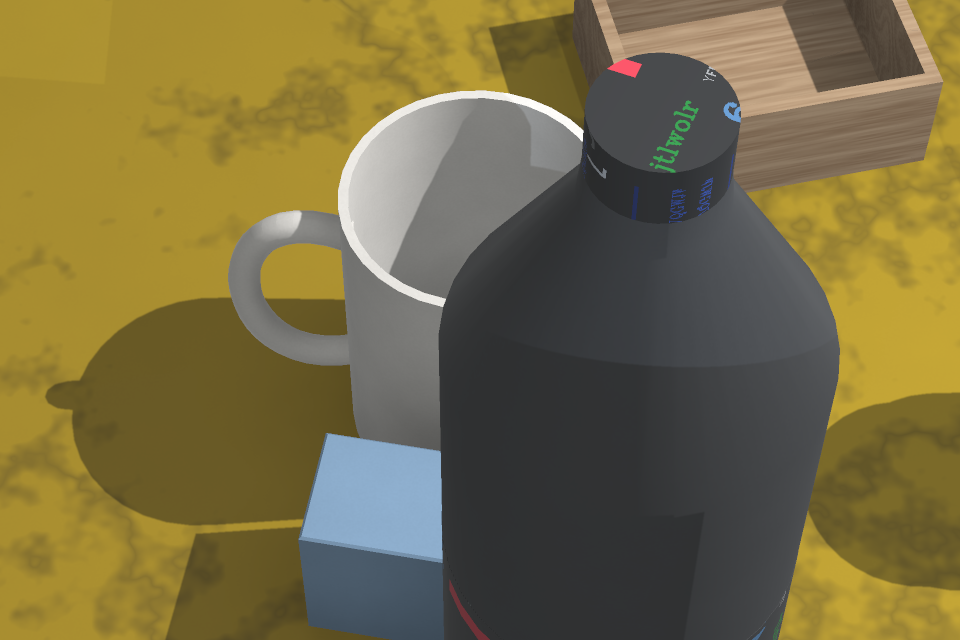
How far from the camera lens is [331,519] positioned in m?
0.69

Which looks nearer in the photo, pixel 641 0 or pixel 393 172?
pixel 393 172

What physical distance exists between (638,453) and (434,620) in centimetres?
24.5

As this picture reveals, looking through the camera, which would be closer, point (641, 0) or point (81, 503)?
point (81, 503)

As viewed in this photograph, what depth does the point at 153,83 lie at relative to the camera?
33.99 inches

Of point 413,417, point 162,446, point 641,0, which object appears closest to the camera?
point 413,417

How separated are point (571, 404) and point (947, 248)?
1.212 ft

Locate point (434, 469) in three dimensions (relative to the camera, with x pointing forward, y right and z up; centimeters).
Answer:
(70.4, -1.4, -4.5)

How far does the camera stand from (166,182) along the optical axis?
83.7 cm

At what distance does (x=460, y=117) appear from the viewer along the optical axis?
28.43 inches

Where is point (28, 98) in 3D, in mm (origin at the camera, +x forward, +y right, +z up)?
(859, -164, 81)

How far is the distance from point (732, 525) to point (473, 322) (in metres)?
0.07

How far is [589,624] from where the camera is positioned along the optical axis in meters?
0.53

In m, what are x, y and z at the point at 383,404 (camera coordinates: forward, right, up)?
(0.733, -0.030, -0.026)

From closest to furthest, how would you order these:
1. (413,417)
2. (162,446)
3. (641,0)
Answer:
(413,417) < (162,446) < (641,0)

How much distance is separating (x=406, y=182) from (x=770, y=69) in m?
0.19

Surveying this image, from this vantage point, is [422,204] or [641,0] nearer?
[422,204]

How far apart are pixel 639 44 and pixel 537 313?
403 millimetres

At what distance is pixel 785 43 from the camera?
0.87 m

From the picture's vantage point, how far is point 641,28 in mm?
874

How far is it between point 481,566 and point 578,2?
0.36 meters

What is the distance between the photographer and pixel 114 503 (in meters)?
0.76

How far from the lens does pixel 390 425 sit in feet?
2.43
